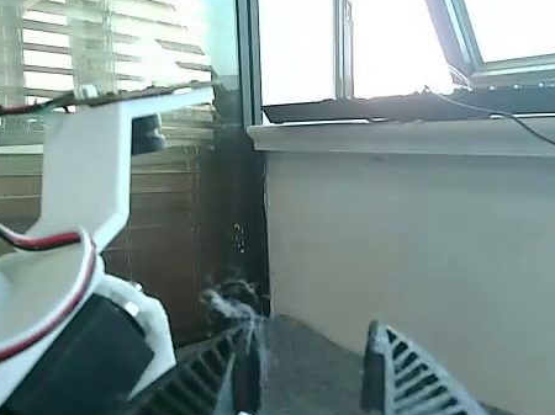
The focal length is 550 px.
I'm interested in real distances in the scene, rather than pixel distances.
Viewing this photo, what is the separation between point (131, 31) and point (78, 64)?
7.8cm

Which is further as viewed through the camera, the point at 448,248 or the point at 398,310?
the point at 398,310

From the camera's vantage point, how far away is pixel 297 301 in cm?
75.9

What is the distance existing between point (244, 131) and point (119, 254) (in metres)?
0.232

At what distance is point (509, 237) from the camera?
1.601 ft

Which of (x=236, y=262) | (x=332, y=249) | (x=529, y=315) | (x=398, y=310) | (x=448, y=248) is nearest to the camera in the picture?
(x=529, y=315)

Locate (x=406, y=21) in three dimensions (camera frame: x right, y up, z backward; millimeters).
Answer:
(203, 292, -882)

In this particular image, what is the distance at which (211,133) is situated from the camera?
738 millimetres

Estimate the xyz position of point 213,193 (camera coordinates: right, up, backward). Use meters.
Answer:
(-0.084, 0.018, -0.742)

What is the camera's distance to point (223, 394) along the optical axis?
0.344 feet

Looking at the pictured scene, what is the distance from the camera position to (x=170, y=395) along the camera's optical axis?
10.1cm

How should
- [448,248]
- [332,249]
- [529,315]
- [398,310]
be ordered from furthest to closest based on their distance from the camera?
[332,249], [398,310], [448,248], [529,315]

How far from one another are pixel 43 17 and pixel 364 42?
0.450 meters

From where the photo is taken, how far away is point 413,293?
58.8 centimetres

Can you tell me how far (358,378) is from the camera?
0.600m

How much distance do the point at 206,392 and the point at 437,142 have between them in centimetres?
44.5

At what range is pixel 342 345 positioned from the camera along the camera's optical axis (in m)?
0.692

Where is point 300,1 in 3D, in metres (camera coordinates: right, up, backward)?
(0.034, 0.298, -0.822)

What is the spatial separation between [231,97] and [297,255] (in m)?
0.231

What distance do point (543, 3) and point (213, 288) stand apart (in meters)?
0.657

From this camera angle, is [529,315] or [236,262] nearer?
[529,315]

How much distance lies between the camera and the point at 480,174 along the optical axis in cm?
50.2
